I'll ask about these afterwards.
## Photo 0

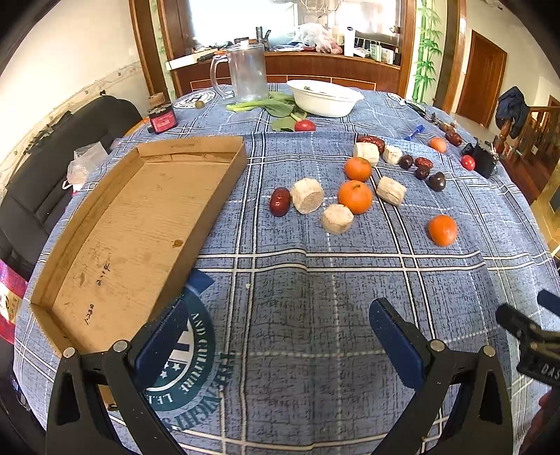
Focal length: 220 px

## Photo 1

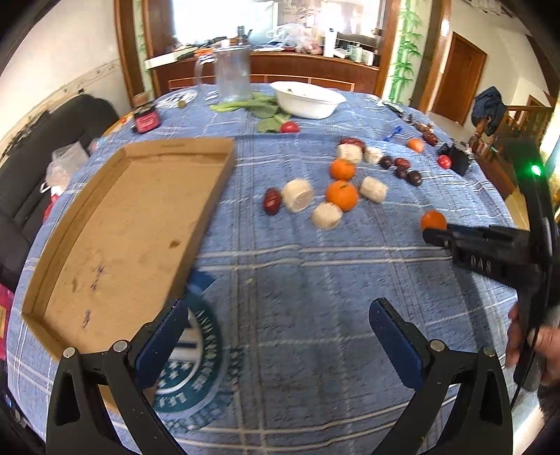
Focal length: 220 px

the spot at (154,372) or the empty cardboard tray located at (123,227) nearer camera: The spot at (154,372).
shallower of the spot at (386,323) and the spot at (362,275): The spot at (386,323).
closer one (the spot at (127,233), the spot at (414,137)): The spot at (127,233).
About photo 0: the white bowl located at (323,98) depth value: 31 centimetres.
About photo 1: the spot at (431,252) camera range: 21 centimetres.
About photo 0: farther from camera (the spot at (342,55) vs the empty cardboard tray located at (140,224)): The spot at (342,55).
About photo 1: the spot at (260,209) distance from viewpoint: 23 centimetres.
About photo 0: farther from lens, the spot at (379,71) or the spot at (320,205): The spot at (379,71).
